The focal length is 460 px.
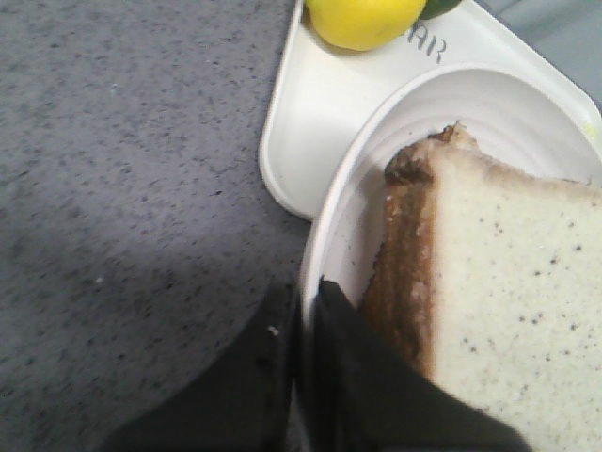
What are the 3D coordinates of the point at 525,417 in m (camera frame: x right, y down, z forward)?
(0.062, 0.059, 0.129)

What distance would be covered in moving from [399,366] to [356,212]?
9.1cm

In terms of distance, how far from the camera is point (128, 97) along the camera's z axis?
22.8 centimetres

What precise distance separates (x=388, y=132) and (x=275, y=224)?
0.327 ft

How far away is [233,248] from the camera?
232mm

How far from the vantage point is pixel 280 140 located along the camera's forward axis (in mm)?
269

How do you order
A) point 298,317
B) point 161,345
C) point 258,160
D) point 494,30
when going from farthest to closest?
point 494,30 → point 258,160 → point 161,345 → point 298,317

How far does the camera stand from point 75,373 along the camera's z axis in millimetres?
179

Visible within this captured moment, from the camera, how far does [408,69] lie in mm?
362

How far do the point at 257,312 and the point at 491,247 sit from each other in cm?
7.2

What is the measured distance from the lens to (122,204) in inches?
8.27

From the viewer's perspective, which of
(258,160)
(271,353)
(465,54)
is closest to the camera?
(271,353)

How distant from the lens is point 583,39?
530 mm

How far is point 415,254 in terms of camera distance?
130mm

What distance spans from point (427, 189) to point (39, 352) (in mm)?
154

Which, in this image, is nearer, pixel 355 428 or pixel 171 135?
pixel 355 428

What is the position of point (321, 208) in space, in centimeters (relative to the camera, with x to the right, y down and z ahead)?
(0.5, 0.1, 12.4)

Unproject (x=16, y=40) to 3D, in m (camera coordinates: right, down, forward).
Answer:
(-0.127, -0.073, 0.207)

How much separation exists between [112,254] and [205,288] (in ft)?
0.143

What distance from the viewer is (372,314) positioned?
0.485ft

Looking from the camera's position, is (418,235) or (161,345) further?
(161,345)

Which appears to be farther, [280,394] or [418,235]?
[418,235]

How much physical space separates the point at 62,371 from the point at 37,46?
14.2 centimetres
